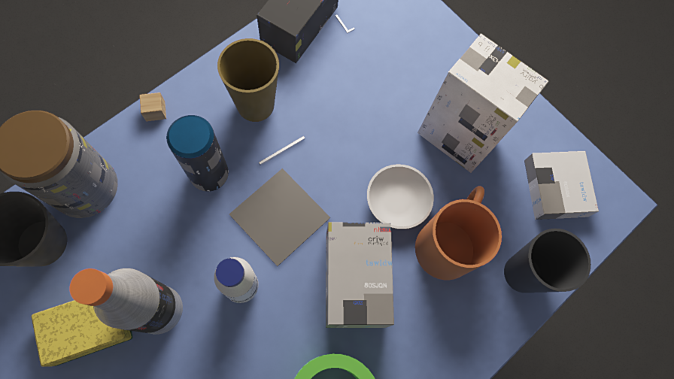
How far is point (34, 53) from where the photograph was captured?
1454 millimetres

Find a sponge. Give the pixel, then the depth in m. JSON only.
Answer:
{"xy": [72, 333], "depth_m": 0.620}

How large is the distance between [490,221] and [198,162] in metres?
0.35

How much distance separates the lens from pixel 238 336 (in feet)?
2.18

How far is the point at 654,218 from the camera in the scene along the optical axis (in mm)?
1421

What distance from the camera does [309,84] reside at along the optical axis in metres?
0.78

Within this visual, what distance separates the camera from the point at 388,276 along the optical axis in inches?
24.89

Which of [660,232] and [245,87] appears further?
[660,232]

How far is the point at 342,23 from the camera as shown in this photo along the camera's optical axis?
2.648ft

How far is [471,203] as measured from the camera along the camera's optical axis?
2.070ft

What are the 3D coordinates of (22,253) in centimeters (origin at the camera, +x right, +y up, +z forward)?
(-40.0, -8.1, 67.5)

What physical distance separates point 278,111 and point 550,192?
1.282ft

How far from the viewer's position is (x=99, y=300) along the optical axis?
449 millimetres

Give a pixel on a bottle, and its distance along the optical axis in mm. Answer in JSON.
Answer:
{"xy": [236, 280], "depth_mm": 573}

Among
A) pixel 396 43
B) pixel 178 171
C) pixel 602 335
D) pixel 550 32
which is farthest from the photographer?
pixel 550 32

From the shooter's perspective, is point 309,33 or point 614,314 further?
point 614,314

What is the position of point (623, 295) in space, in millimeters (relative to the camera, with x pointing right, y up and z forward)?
(730, -271, 1352)

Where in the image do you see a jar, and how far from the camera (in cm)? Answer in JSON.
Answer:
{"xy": [56, 164], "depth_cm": 55.8}

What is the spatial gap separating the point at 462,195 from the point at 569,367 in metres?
0.80

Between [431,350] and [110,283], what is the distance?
0.40 metres
